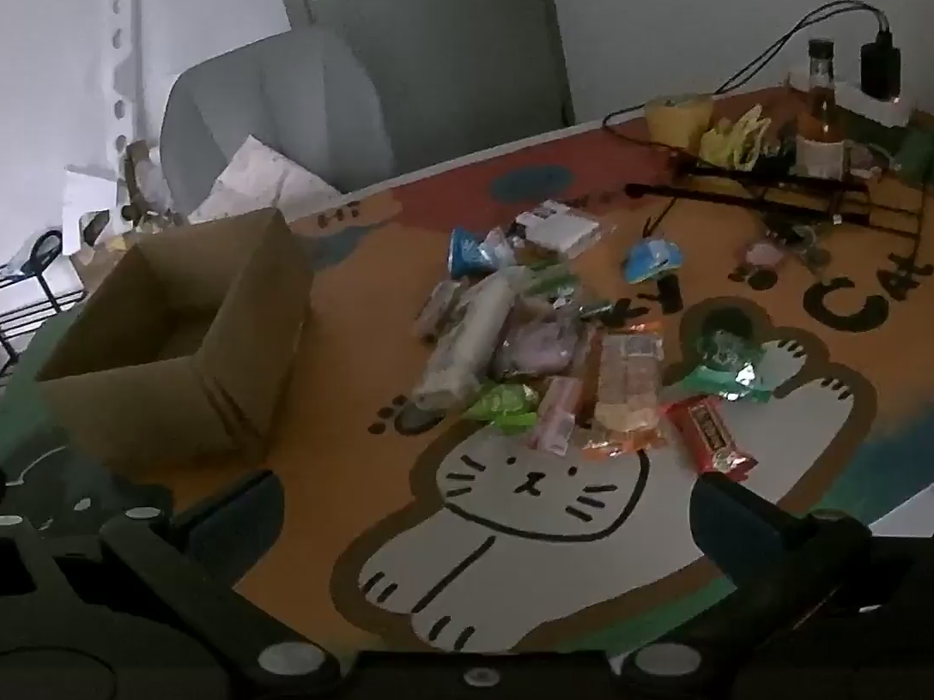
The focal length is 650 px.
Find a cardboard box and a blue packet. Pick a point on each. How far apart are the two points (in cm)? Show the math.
Cardboard box: pixel (155, 379), depth ~ 35.4 cm
Blue packet: pixel (651, 256), depth ~ 46.2 cm
Offset in the image plane ~ 33.3 cm
Depth offset = 46.2 - 35.4 = 10.8 cm
Straight-line distance = sqrt(offset in the image plane**2 + depth offset**2) = sqrt(33.3**2 + 10.8**2) = 35.0 cm
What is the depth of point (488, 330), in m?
0.428
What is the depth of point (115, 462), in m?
0.409
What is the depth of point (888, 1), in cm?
68.1
